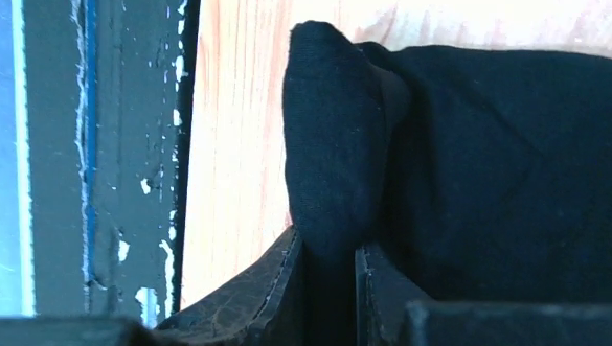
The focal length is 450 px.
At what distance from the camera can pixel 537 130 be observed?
133 mm

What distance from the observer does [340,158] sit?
4.96 inches

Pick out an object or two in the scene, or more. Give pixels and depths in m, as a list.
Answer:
- black underwear (539,168): 0.134 m

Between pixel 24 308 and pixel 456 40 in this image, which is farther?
pixel 24 308

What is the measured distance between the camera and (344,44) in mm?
133

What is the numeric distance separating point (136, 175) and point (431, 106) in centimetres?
16.0

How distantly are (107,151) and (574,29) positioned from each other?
225 millimetres

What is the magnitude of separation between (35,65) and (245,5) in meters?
0.148

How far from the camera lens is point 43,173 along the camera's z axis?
279 millimetres

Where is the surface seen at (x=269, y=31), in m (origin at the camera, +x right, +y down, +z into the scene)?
(-0.014, -0.057, 0.186)

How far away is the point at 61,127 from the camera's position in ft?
0.864

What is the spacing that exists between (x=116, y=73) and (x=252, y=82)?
8.6 cm

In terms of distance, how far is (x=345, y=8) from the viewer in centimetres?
16.7

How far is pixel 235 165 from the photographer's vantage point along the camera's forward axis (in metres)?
0.205

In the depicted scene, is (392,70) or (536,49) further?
(392,70)

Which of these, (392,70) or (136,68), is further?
(136,68)

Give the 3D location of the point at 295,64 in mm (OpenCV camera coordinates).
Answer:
(-3, -31, 131)

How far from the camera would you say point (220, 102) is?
205 mm
